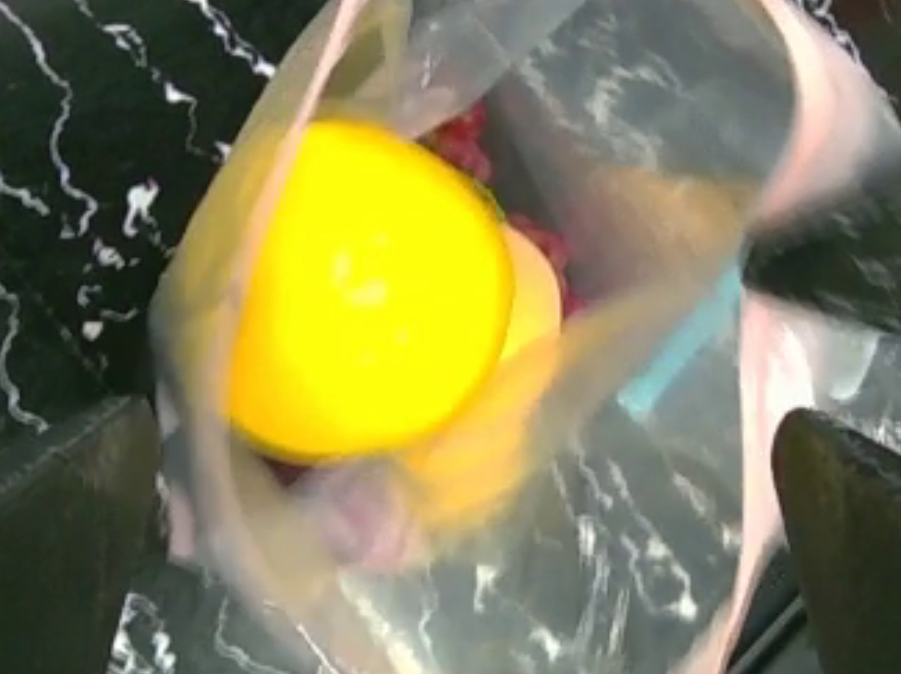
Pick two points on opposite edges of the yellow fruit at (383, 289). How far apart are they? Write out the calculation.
Real size ≈ 7.3 cm
Edge pixels: (321, 457), (434, 156)
Apparent size = √((434 − 321)² + (457 − 156)²) = 322 px
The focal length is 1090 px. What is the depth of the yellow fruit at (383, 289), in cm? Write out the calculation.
Depth = focal length × real size / apparent size = 1090 × 7.3 / 322 = 24.7 cm
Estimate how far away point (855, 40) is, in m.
0.57
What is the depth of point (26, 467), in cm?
11.0
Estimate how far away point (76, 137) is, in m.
0.43
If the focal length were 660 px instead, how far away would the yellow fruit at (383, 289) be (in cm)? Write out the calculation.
Depth = focal length × real size / apparent size = 660 × 7.3 / 322 = 15.0 cm
